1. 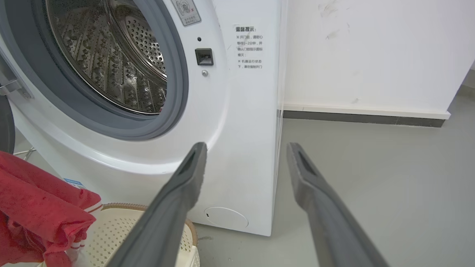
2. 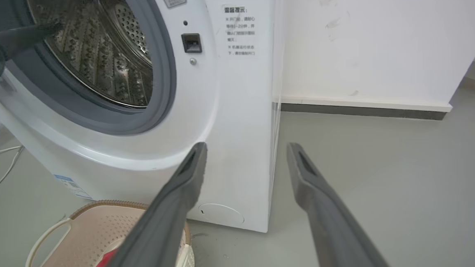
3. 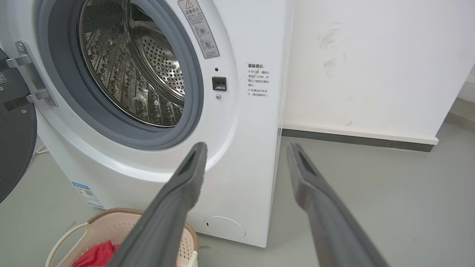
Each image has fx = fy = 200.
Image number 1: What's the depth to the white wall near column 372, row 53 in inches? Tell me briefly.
28 inches, roughly.
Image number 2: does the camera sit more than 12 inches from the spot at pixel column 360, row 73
Yes.
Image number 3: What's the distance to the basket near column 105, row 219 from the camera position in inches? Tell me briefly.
20 inches, roughly.
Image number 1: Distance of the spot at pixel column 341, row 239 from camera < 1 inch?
No.
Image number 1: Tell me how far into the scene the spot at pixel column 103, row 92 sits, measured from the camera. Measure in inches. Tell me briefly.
The camera is 20 inches from the spot at pixel column 103, row 92.
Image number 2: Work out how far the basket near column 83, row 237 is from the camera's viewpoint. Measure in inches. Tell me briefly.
I'd say 19 inches.
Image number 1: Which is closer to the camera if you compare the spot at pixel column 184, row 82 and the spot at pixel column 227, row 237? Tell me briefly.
The spot at pixel column 184, row 82, I think.
